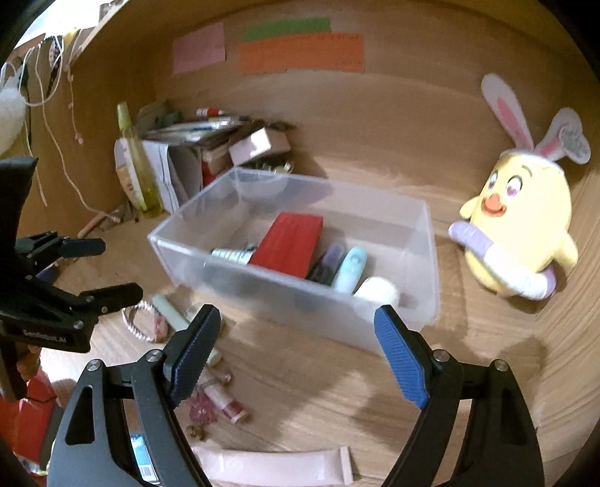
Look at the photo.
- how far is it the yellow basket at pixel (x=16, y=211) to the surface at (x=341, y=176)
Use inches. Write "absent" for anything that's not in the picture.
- absent
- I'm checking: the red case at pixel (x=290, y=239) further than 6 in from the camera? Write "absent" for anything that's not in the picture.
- yes
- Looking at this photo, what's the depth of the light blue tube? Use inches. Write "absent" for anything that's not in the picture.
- 9 in
